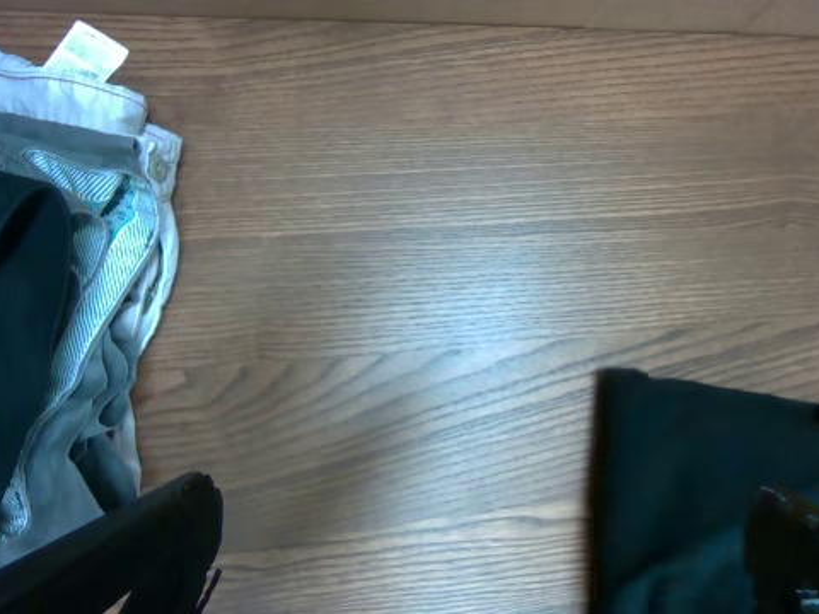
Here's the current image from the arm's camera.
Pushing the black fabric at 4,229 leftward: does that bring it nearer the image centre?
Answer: no
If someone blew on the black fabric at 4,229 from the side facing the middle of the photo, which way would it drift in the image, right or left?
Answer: left
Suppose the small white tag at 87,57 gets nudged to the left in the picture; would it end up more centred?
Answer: no
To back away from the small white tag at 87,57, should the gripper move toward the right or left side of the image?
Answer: right
